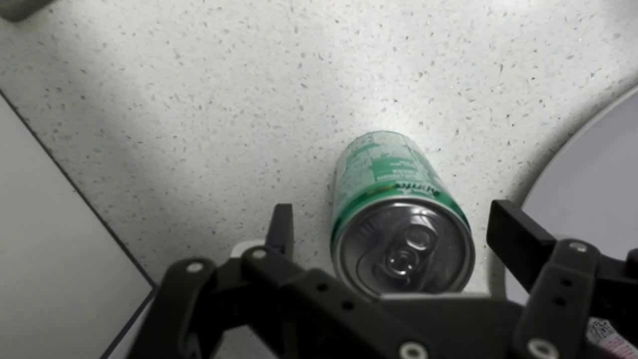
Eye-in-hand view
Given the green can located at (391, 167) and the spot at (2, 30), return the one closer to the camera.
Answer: The green can located at (391, 167)
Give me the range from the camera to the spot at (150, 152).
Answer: 244 mm
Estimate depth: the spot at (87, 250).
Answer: 244 mm
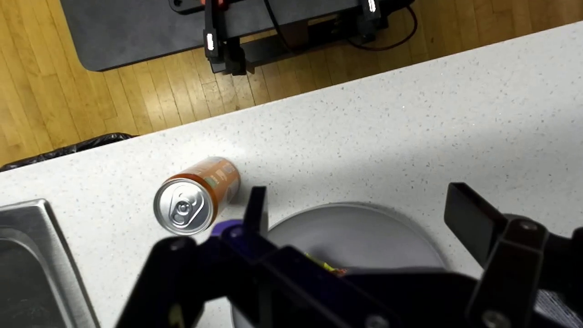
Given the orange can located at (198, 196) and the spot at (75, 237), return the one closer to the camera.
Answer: The orange can located at (198, 196)
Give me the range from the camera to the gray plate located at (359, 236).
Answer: 390 mm
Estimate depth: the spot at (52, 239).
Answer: 415 mm
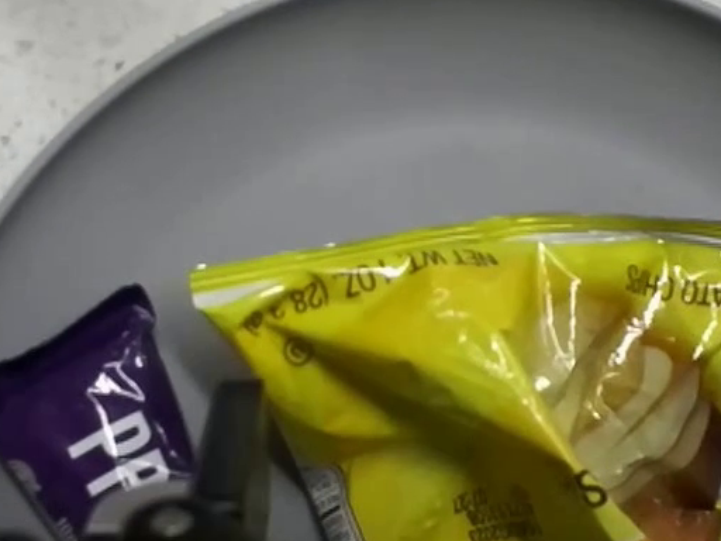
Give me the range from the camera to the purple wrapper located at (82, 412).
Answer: 216 mm
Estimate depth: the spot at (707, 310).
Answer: 218 mm
